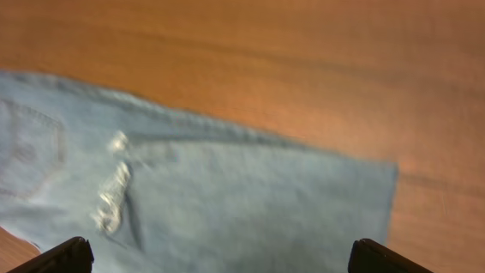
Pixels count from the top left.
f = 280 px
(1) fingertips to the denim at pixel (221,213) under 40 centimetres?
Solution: yep
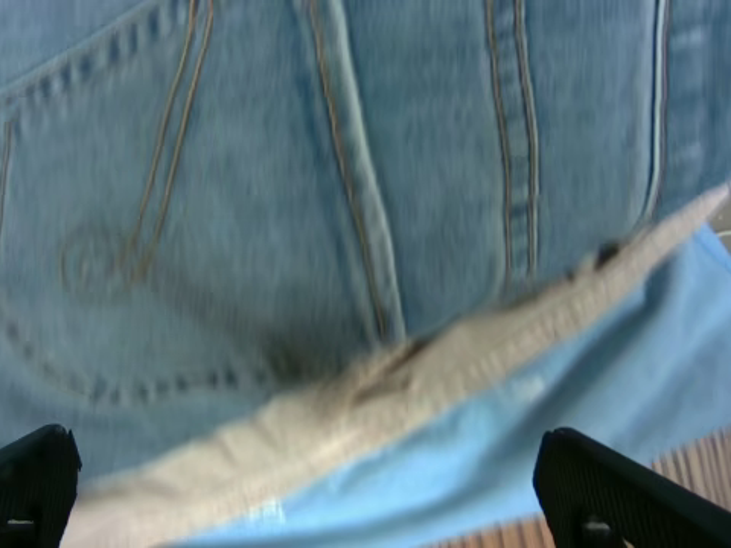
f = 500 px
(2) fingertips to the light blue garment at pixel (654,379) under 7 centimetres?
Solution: nope
